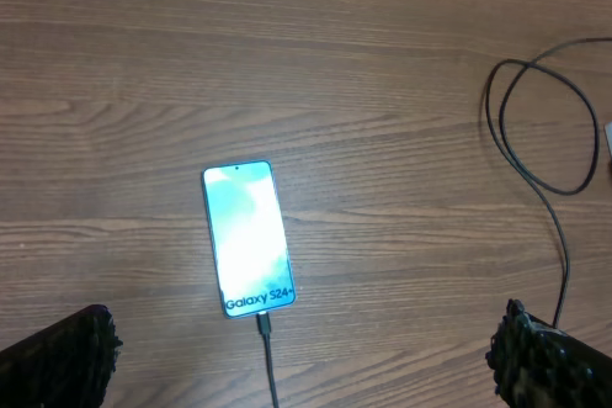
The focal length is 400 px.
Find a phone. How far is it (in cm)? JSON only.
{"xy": [240, 192], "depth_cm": 42.9}
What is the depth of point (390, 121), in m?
0.51
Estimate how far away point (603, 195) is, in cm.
57.8
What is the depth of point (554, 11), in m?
0.63
